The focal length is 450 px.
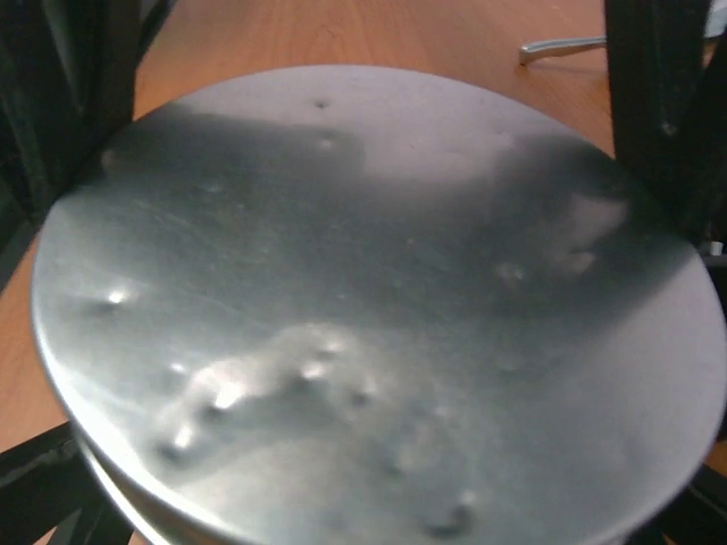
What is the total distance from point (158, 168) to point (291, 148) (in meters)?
0.019

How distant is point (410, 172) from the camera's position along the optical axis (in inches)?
2.61

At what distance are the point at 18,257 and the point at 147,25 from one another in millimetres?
231

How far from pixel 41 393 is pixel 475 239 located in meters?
0.143

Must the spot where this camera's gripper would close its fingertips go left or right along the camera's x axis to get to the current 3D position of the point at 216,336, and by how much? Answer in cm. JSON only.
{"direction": "left", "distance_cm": 1.7}

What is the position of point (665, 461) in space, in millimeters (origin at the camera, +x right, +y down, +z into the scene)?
(30, 19, 45)

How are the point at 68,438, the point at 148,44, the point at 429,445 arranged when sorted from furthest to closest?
the point at 148,44 → the point at 68,438 → the point at 429,445

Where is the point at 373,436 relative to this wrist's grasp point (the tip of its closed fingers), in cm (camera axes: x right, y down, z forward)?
(0.0, -1.8, -5.1)

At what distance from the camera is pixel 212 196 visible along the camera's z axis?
0.199 feet

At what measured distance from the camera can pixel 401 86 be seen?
80mm

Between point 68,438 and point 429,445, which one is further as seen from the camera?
point 68,438

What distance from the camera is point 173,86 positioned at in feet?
0.876

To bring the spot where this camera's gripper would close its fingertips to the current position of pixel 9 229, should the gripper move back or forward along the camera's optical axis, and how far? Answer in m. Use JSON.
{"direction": "forward", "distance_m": 0.084}

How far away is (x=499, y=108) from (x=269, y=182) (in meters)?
0.043

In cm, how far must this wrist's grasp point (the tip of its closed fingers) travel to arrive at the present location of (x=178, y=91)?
24.7

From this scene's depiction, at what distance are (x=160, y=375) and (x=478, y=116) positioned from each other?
6.3 centimetres

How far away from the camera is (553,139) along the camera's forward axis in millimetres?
74

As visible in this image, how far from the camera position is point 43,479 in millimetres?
63

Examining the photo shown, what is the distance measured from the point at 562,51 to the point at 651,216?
0.349 meters

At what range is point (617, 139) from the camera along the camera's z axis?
0.244ft

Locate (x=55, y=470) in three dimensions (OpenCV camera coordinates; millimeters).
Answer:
(-46, 29, 65)

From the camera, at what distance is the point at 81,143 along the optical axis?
62 millimetres

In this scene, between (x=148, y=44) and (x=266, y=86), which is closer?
(x=266, y=86)

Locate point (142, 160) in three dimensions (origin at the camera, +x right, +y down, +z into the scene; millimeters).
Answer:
(-32, -16, 64)

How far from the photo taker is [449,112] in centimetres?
7.6

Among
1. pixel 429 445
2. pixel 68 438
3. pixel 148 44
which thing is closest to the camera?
pixel 429 445
